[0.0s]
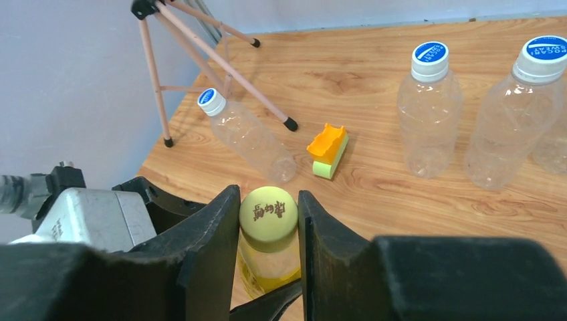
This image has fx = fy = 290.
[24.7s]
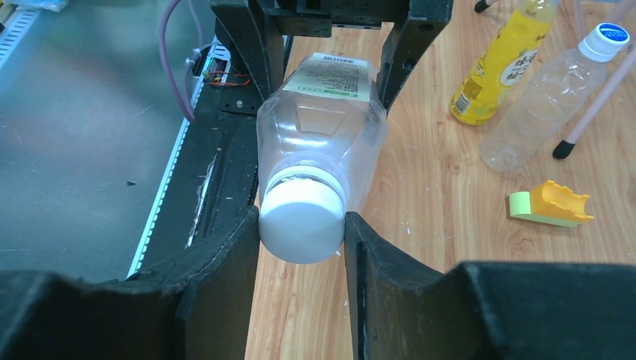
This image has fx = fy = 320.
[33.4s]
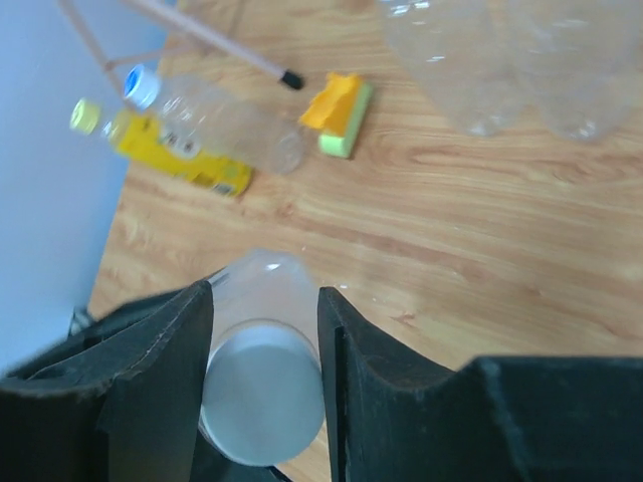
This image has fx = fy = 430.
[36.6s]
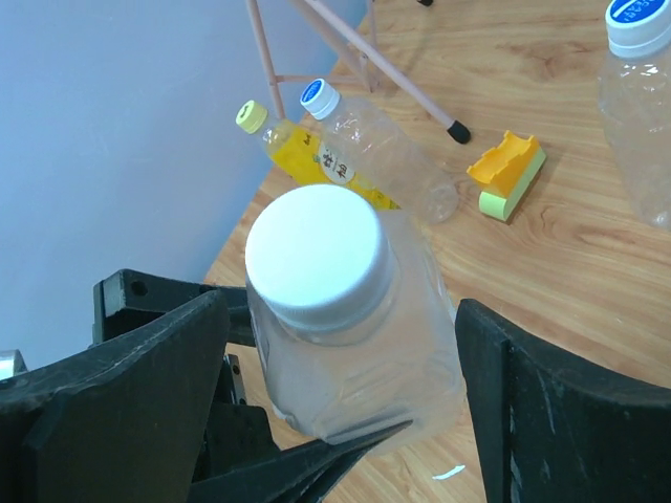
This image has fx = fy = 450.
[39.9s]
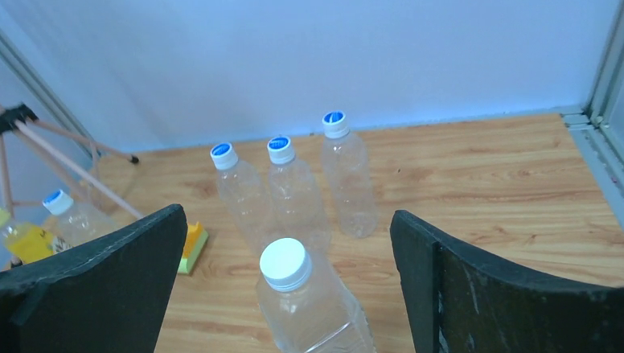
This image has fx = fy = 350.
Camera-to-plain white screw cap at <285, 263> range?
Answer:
Looks like 0.270 metres.
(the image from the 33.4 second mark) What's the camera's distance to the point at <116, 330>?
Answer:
Depth: 0.217 metres.
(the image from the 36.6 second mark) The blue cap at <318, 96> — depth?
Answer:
0.394 metres, roughly.
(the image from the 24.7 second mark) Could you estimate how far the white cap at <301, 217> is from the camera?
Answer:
The camera is 0.135 metres from the white cap at <301, 217>.
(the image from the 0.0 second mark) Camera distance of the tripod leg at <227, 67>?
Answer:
I'd say 0.493 metres.
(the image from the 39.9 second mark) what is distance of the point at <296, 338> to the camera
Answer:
Approximately 0.285 metres.
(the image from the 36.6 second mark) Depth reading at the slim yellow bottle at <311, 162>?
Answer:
Looks like 0.476 metres.
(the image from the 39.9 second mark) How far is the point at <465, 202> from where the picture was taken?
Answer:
Around 0.546 metres.
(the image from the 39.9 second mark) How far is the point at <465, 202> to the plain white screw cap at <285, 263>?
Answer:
Looks like 0.381 metres.
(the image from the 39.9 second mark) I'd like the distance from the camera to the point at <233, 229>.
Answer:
It's about 0.627 metres away.
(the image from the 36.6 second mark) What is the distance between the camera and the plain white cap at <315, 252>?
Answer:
About 0.118 metres.
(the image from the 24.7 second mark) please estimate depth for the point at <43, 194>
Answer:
Roughly 0.441 metres from the viewpoint.
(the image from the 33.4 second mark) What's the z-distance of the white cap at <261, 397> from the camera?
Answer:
About 0.127 metres from the camera.
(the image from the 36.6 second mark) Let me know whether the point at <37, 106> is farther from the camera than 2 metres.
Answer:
no
